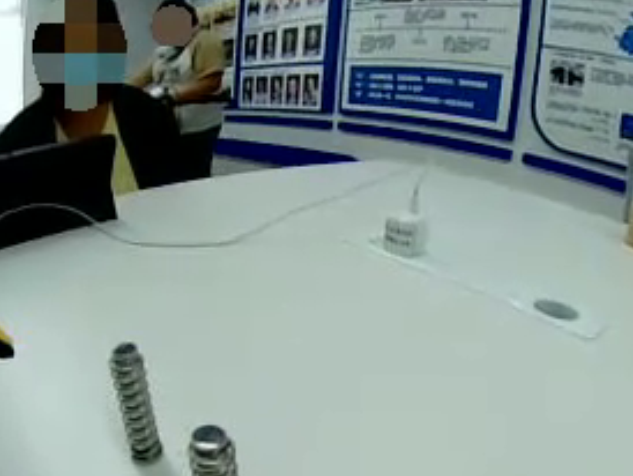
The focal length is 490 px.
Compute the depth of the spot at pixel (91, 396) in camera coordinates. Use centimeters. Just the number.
25.0
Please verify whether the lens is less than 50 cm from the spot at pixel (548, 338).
Yes.
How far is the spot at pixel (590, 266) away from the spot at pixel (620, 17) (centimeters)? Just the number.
178.0
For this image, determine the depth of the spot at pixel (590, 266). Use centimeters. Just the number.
51.6
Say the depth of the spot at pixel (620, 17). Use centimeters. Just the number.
163.7
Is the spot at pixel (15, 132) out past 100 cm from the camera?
No.
